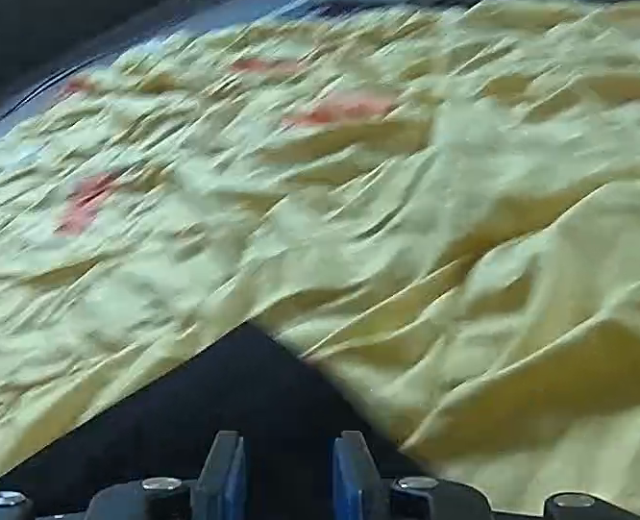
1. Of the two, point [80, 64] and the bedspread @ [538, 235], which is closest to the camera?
the bedspread @ [538, 235]
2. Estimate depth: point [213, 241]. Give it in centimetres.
about 35.8 cm
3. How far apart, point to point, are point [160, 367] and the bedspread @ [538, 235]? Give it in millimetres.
about 159 mm
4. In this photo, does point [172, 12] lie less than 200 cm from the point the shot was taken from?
yes
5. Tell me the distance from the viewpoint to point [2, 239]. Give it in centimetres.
about 50.0 cm
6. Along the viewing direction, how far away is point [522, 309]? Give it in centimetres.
about 24.1 cm
